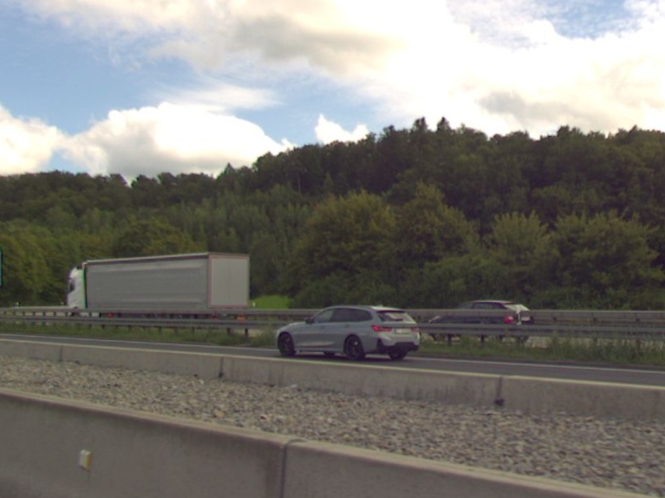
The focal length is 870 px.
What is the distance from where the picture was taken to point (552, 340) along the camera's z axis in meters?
22.7

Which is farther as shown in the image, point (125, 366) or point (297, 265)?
point (297, 265)

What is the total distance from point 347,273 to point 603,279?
21.5m

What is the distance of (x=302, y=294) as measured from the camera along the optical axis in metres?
63.0

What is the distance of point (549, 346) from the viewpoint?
2456 centimetres

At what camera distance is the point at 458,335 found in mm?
20801

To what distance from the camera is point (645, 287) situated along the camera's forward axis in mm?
43876

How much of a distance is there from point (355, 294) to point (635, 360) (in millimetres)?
36089

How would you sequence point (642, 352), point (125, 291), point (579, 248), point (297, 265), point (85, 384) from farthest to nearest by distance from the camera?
point (297, 265)
point (125, 291)
point (579, 248)
point (642, 352)
point (85, 384)

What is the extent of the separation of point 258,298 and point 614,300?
60.6ft

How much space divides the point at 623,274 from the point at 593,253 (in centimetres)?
242

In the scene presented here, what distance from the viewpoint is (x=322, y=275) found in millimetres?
61168

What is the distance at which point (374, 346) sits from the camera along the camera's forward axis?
22205mm

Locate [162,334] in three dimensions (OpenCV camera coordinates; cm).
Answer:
(-710, 363, 3852)

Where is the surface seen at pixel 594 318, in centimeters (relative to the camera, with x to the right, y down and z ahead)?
(706, 183, 2254)

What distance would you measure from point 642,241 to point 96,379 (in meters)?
38.8

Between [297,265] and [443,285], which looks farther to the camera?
[297,265]

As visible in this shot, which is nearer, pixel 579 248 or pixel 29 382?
pixel 29 382

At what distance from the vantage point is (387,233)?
56967 mm

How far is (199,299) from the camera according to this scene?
47286mm

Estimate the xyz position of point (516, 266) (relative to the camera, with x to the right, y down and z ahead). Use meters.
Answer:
(10.61, 1.00, 48.91)

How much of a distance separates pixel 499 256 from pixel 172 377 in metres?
41.0

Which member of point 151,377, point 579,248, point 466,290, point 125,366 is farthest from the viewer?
point 466,290
